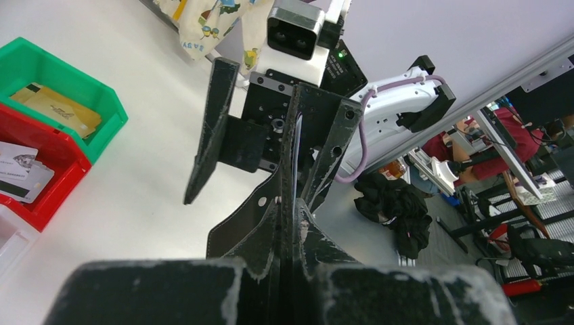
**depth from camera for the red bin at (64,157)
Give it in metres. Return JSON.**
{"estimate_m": 0.436}

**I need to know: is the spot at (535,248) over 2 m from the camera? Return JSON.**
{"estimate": true}

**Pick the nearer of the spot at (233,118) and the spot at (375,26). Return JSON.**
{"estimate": "spot at (233,118)"}

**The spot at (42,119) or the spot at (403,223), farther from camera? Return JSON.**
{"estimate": "spot at (403,223)"}

